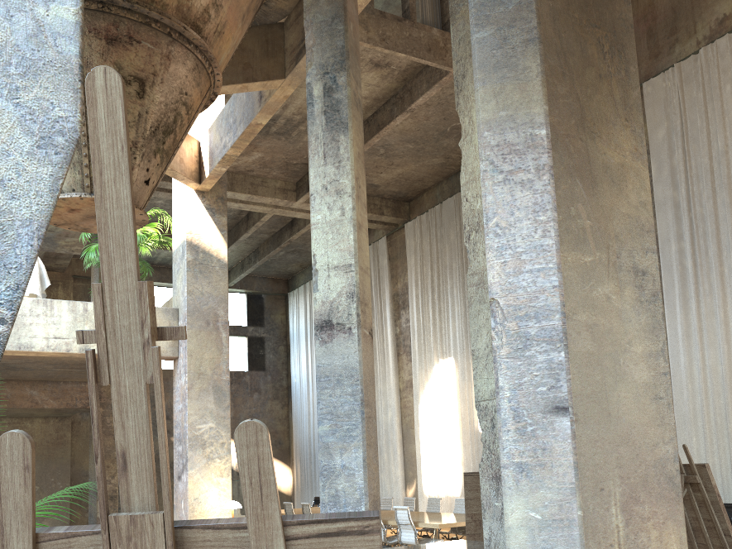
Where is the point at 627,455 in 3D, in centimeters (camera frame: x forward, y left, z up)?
(417, -155, -106)

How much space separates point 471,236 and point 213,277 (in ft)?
21.2

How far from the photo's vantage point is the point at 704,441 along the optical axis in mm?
12194

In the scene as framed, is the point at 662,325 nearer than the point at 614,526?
No

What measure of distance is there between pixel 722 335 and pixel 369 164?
10.00 meters

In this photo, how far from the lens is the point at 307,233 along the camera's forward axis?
24.2m

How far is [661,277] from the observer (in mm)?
13563

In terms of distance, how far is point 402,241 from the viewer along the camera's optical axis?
22.0 m

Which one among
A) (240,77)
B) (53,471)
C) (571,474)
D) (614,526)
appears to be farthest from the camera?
(53,471)

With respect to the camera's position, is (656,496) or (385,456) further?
(385,456)

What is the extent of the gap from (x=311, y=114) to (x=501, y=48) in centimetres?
200

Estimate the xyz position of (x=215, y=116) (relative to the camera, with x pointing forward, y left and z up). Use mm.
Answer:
(11191, 2220, 2312)

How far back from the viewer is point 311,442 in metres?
26.0

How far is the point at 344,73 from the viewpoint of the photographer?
525cm

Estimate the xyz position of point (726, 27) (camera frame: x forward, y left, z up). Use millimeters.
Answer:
(13059, -6262, 4251)

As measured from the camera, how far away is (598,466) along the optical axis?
159 inches

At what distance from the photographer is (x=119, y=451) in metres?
0.95

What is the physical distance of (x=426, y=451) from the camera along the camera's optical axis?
63.4 ft

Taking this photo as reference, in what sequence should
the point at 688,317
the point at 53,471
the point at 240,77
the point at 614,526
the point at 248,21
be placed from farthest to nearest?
the point at 53,471 > the point at 688,317 > the point at 240,77 > the point at 248,21 > the point at 614,526

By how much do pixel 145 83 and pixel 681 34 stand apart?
11555mm

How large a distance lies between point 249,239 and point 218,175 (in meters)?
14.4

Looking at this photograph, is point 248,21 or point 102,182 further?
point 248,21

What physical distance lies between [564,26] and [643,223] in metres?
1.34
